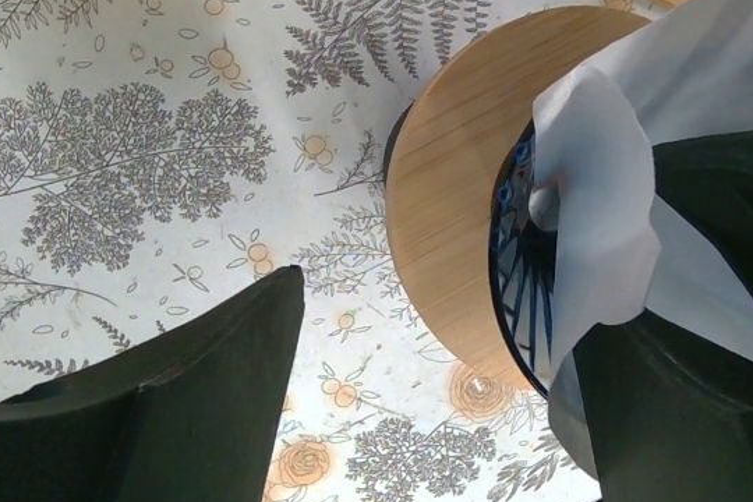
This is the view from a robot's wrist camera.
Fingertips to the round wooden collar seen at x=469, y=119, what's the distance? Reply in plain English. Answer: 0.048m, roughly.
